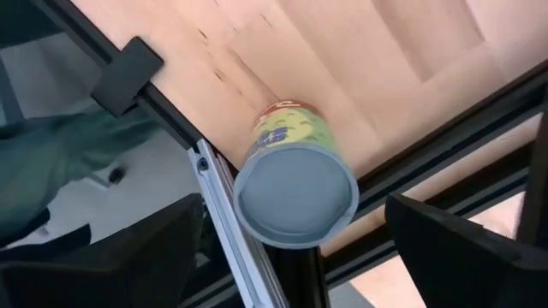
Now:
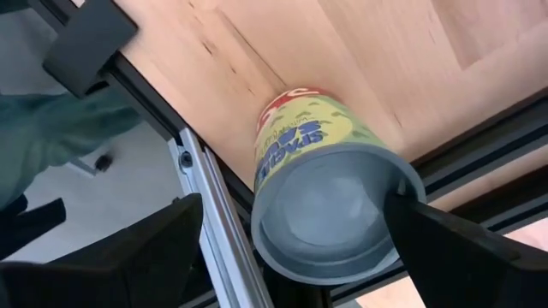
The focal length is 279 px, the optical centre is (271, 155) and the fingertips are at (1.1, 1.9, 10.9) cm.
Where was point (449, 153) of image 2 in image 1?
[419, 150]
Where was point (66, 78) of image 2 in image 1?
[107, 103]
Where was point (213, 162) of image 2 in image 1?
[224, 165]
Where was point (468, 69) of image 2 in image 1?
[426, 83]
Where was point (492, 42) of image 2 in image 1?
[442, 60]
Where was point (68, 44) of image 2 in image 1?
[111, 78]
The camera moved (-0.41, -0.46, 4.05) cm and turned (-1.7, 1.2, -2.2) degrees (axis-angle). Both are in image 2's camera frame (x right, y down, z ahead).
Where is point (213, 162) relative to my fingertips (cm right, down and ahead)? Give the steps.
In image 1: (224, 165)
Lens distortion: small
With the camera's turn undone = (224, 165) rotated by (1.7, -1.2, 2.2) degrees = (218, 155)
Disparity in y = 155 - 162 = -7 px, too small to triangulate
Estimated depth ~ 18.3 cm
Right of the camera = (x - centre x) * depth / focal length = (213 - 271) * 18.3 / 279 = -3.8 cm
Down from the camera = (y - centre y) * depth / focal length = (162 - 155) * 18.3 / 279 = 0.5 cm
Offset = (right, down, depth) - fingertips = (-3.8, 0.5, 18.3) - (1.1, 1.9, 10.9) = (-4.9, -1.4, 7.4) cm
If I closed now, would that point be between the fingertips? no
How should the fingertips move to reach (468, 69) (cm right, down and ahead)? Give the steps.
In image 1: (426, 83)
Lens distortion: small
With the camera's turn undone = (426, 83) rotated by (1.7, -1.2, 2.2) degrees = (422, 81)
Disparity in x = 422 - 468 = -46 px
Pixels from centre = 422 - 271 = 151 px
Depth = (focal length * move right - pixels from centre * move ahead) / disparity = (279 * (-0.41) - 151 * 4.05) / (-46) = (-114.39 - 611.55) / (-46) = -725.94 / (-46) = 15.8 cm
Right of the camera = (x - centre x) * depth / focal length = (468 - 271) * 15.8 / 279 = 11.2 cm
Down from the camera = (y - centre y) * depth / focal length = (69 - 155) * 15.8 / 279 = -4.9 cm
Offset = (right, down, depth) - fingertips = (11.2, -4.9, 15.8) - (1.1, 1.9, 10.9) = (10.1, -6.8, 4.9) cm
If I closed now, would that point be between the fingertips? no
